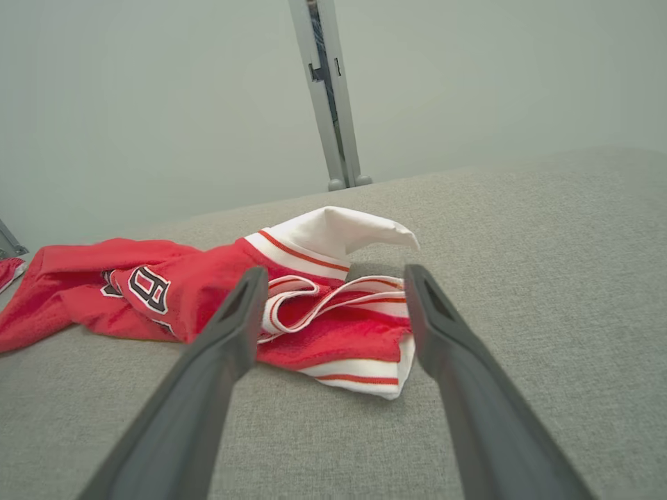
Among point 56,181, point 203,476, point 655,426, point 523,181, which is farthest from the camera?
point 56,181

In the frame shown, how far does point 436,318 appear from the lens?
87 mm

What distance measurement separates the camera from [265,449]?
0.201m

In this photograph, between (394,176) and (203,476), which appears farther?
(394,176)

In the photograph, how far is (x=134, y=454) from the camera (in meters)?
0.053

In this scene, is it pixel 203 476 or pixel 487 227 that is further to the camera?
pixel 487 227

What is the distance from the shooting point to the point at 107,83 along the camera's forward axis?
0.751 metres

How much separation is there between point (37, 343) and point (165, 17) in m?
0.677

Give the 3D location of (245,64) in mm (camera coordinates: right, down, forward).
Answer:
(-187, -396, 727)

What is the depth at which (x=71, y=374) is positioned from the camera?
27.7 cm

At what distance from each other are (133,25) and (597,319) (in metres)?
0.910

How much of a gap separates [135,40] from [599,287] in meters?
0.896

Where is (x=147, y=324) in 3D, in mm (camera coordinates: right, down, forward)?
(-157, 63, 286)

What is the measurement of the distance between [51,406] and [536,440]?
0.334 metres

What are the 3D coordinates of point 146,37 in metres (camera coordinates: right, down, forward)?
(-0.393, -0.449, 0.702)

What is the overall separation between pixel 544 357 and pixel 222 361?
21.0 cm

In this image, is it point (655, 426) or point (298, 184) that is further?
point (298, 184)

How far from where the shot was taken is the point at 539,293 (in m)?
0.252

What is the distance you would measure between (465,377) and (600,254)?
27.2 centimetres

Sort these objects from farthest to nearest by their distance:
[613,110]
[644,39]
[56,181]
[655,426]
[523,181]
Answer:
1. [56,181]
2. [613,110]
3. [644,39]
4. [523,181]
5. [655,426]

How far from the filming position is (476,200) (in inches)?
14.77

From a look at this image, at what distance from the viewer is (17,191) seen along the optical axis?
0.900 m

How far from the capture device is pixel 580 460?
16.8 cm
